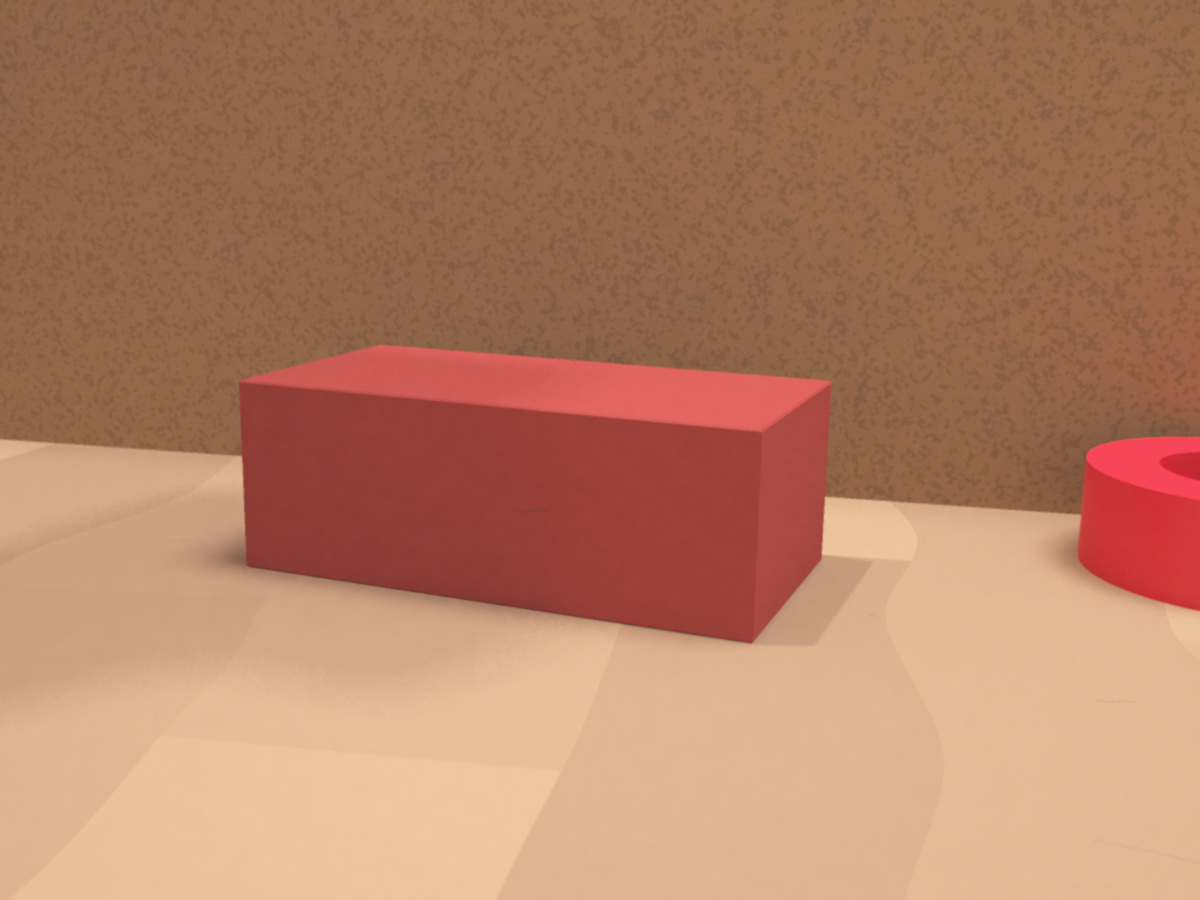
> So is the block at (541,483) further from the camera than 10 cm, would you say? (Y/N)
Y.
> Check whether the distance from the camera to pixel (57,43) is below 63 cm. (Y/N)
Y.
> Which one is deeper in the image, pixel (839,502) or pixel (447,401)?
Pixel (839,502).
